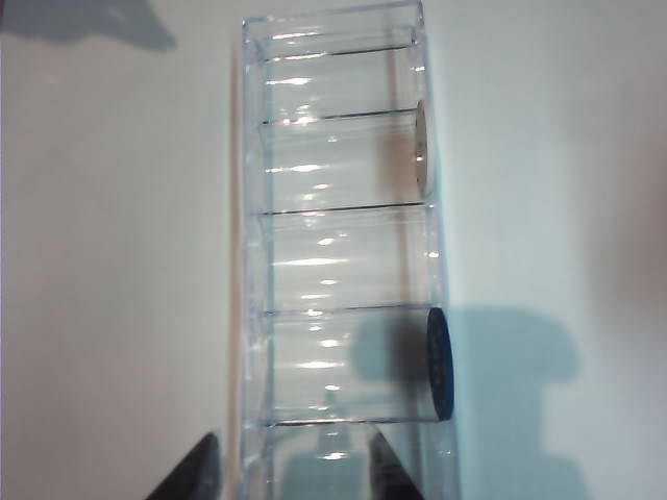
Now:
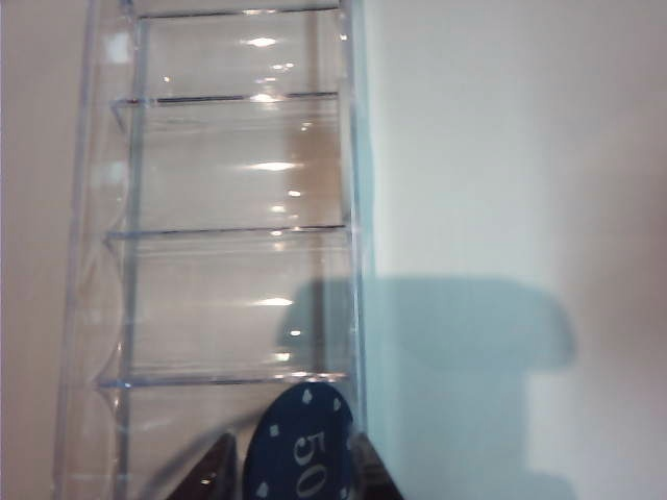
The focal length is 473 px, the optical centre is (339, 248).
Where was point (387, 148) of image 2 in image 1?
[449, 148]
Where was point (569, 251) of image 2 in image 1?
[588, 218]
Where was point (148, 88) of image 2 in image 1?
[275, 111]
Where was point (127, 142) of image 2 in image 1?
[261, 150]
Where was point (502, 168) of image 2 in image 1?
[536, 159]
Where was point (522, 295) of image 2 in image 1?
[553, 251]
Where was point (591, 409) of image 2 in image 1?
[607, 332]
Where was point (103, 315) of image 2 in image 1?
[252, 271]
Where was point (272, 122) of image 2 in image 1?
[364, 132]
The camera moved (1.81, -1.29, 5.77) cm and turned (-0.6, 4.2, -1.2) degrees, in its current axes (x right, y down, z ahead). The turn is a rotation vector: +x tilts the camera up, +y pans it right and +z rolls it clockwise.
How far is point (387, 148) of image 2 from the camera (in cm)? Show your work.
Match in image 1: (449, 148)
Lens distortion: small
Corrected for the turn = (449, 148) rotated by (0.6, -4.2, 1.2) degrees = (415, 146)
Disparity in x = 415 - 387 = 28 px
Pixels from centre = 415 - 339 = 76 px
Depth = (focal length × move right - pixels from centre × move ahead) / disparity = (473 × 1.81 - 76 × 5.77) / 28 = (856.13 - 438.52) / 28 = 417.61 / 28 = 14.9 cm
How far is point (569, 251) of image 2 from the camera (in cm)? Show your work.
Match in image 1: (588, 218)
Lens distortion: small
Corrected for the turn = (588, 218) rotated by (0.6, -4.2, 1.2) degrees = (546, 219)
Disparity in y = 219 - 251 = -32 px
Pixels from centre = 219 - 248 = -29 px
Depth = (focal length × move down - pixels from centre × move ahead) / disparity = (473 × (-1.29) - (-29) × 5.77) / (-32) = (-610.17 - (-167.33)) / (-32) = -442.84 / (-32) = 13.8 cm
